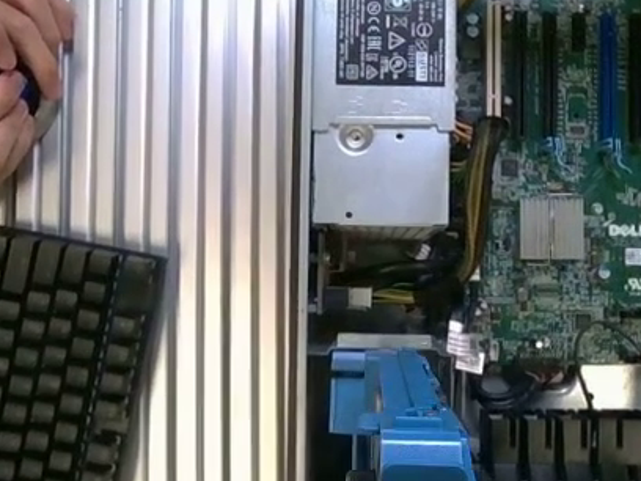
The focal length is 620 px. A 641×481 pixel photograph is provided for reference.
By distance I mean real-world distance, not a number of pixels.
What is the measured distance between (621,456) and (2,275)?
16.13 inches

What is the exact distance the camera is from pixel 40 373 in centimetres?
42.7

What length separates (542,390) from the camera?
1.369ft

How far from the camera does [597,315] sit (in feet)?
1.336

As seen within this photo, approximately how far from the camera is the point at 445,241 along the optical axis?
40.7 centimetres

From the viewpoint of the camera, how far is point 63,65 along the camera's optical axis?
472 millimetres

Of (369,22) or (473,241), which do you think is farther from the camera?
(473,241)

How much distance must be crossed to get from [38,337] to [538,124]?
368 millimetres

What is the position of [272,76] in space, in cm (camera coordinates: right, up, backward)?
(-3.4, 12.0, -46.0)

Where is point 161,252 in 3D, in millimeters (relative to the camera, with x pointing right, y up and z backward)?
(-115, -9, -460)

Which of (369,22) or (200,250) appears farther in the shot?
(200,250)

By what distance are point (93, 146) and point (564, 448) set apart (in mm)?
379

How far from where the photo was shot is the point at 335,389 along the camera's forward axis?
0.937ft

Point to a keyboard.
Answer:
(25,417)

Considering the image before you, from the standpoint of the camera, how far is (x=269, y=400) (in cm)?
44.9

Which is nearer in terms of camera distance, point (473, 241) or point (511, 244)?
point (473, 241)

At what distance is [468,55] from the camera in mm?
420

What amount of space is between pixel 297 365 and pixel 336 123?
11.0 cm
